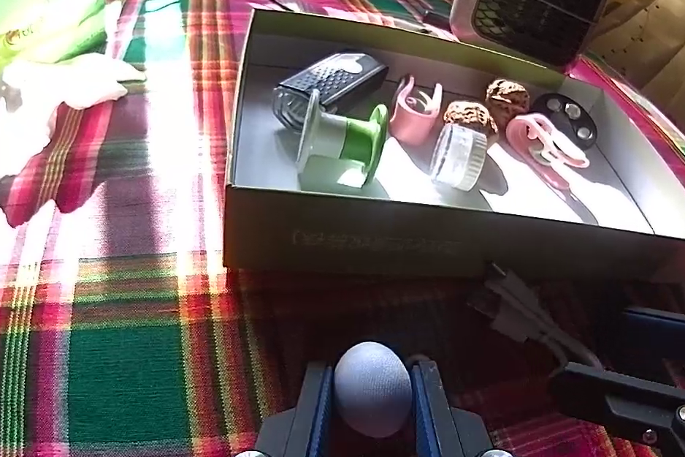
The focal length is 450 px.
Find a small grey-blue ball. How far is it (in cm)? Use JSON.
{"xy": [374, 398], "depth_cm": 10.7}
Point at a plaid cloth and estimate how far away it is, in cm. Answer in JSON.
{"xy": [79, 349], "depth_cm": 11.3}
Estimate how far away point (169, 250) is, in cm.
14.3
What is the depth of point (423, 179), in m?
0.199
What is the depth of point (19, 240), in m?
0.127
